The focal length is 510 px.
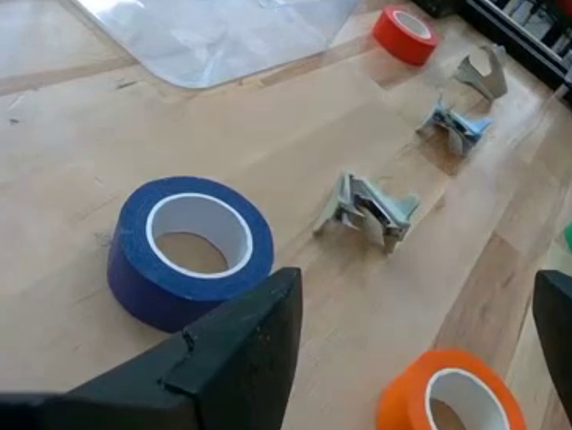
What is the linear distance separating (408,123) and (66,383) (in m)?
0.31

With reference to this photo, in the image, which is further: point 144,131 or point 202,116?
point 202,116

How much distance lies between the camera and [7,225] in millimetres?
213

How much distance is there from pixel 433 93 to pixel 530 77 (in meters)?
0.27

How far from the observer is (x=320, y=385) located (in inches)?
8.50

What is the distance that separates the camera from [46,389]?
0.587ft

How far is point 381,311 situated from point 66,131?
174mm

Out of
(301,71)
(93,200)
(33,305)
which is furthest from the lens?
(301,71)

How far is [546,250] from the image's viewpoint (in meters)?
0.36

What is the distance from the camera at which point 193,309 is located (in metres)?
0.20

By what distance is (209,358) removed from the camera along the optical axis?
0.07 meters

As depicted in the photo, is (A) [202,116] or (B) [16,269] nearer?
(B) [16,269]

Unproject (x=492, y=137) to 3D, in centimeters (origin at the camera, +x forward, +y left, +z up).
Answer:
(45.6, -19.6, 7.4)

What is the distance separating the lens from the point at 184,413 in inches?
2.27

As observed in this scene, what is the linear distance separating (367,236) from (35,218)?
0.533 feet

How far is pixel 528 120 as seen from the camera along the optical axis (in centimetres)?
53.1

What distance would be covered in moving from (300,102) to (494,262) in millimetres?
173

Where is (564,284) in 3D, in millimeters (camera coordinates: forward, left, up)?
(88, -52, -13)

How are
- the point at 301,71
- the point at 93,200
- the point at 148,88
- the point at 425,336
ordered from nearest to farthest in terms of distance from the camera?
1. the point at 93,200
2. the point at 425,336
3. the point at 148,88
4. the point at 301,71

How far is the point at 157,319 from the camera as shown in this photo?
203 mm

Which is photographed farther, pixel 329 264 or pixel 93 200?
pixel 329 264

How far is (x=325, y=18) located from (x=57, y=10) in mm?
170

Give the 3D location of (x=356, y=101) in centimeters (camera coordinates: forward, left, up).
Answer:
(39.2, -5.6, 8.9)
